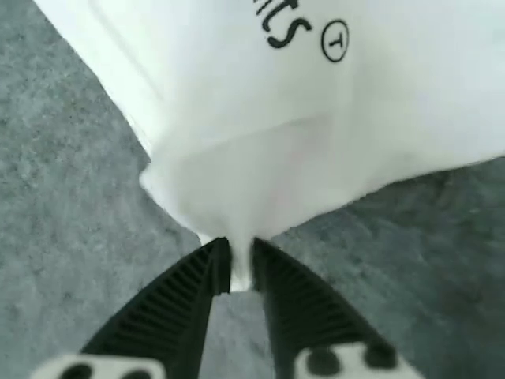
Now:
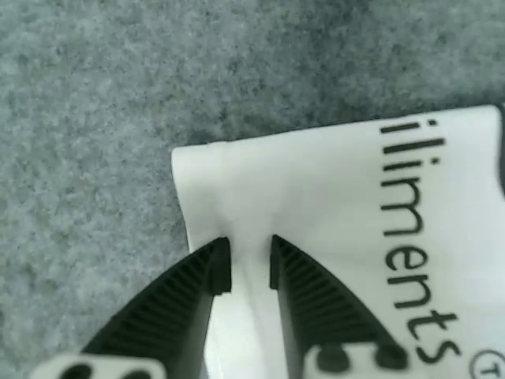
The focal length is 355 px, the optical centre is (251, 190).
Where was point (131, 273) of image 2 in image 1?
[54, 84]
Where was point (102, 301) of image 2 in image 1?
[45, 118]
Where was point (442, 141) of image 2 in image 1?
out of view
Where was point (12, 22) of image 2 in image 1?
out of view
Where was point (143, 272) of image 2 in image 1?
[62, 78]
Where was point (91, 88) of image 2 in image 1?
out of view
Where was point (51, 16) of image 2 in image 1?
out of view
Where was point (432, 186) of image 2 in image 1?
out of view
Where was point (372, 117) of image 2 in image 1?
out of view
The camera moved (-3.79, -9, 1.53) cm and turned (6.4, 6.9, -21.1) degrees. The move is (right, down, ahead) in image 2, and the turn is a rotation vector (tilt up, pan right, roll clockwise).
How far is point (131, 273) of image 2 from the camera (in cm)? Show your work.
Same point in image 1: (54, 84)
Lens distortion: small
With the camera's turn undone = (54, 84) rotated by (-6.4, -6.9, 21.1) degrees = (51, 47)
Parallax in y = 47 - 273 = -226 px
Pixels from centre = 47 - 190 = -143 px
Depth = (focal length * move down - pixels from centre * move ahead) / parallax = (355 * (-9) - (-143) * 1.53) / (-226) = (-3195 - (-218.79)) / (-226) = -2976.21 / (-226) = 13.2 cm
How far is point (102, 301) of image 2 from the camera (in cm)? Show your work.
Same point in image 1: (45, 118)
Lens distortion: small
With the camera's turn undone = (45, 118) rotated by (-6.4, -6.9, 21.1) degrees = (27, 74)
Parallax in y = 74 - 301 = -227 px
Pixels from centre = 74 - 190 = -116 px
Depth = (focal length * move down - pixels from centre * move ahead) / parallax = (355 * (-9) - (-116) * 1.53) / (-227) = (-3195 - (-177.48)) / (-227) = -3017.52 / (-227) = 13.3 cm
